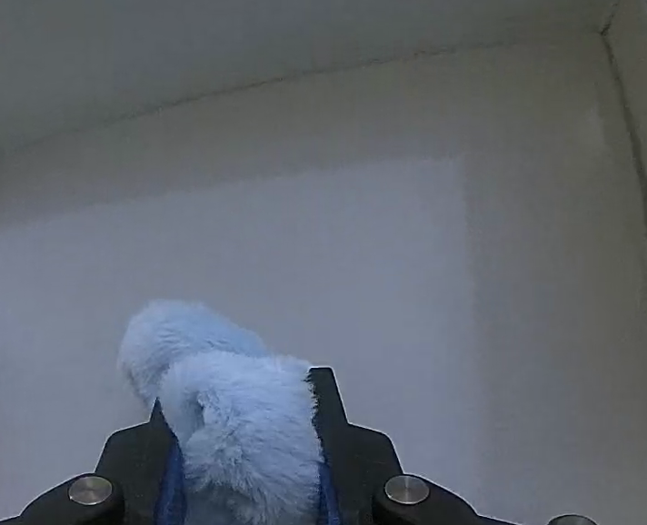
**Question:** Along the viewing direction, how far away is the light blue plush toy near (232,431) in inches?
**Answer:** 3.5in

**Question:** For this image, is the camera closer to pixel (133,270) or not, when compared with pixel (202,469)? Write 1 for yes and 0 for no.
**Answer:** 0

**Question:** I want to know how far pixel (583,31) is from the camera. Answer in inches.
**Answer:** 7.4in

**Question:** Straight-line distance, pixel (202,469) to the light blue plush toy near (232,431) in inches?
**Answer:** 0.4in

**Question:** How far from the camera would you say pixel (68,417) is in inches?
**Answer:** 8.6in

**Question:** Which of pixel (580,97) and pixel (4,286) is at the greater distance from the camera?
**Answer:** Pixel (4,286)

